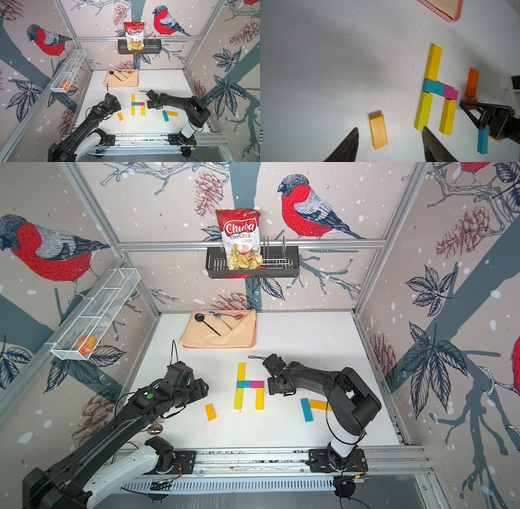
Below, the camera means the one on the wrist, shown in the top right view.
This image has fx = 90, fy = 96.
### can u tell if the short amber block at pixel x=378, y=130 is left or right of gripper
Confirmed: left.

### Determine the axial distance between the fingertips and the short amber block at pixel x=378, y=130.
Approximately 5.9 cm.

